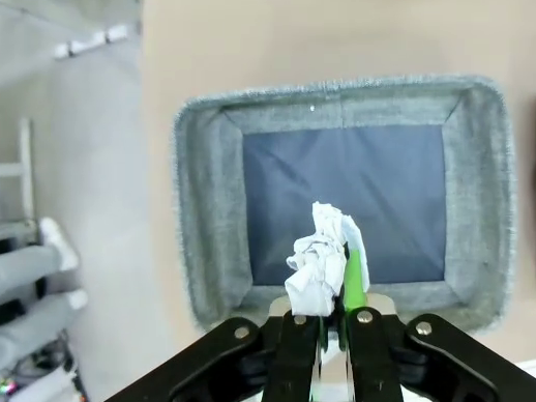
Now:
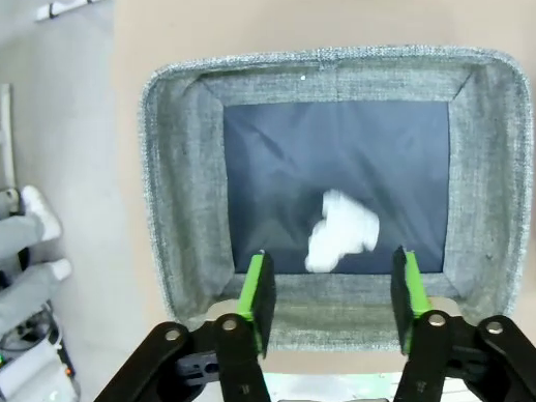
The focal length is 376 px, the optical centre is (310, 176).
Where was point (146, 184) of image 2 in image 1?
[176, 200]
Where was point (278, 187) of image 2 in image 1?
[292, 205]
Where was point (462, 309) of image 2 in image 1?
[461, 313]
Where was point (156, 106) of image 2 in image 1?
[185, 132]
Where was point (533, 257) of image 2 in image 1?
[529, 263]
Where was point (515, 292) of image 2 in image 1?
[509, 291]
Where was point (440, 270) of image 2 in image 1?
[441, 278]
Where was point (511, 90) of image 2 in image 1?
[493, 109]
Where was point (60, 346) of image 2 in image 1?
[75, 374]
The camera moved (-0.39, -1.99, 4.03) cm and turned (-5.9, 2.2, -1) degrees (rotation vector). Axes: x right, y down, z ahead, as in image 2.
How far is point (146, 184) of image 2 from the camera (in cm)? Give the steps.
Match in image 1: (176, 200)
Lens distortion: too large to triangulate
Depth ≈ 27.3 cm
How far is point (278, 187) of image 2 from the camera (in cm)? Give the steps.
Match in image 1: (292, 205)
Lens distortion: small
Corrected for the turn = (292, 205) rotated by (5.9, -2.2, 1) degrees = (277, 166)
Disparity in y = 166 − 187 = -21 px
Pixels from centre = 166 − 176 = -10 px
Depth = (focal length × move down − pixels from centre × move ahead) ÷ disparity = (376 × (-1.99) − (-10) × 4.03) ÷ (-21) = (-748.24 − (-40.3)) ÷ (-21) = -707.94 ÷ (-21) = 33.7 cm
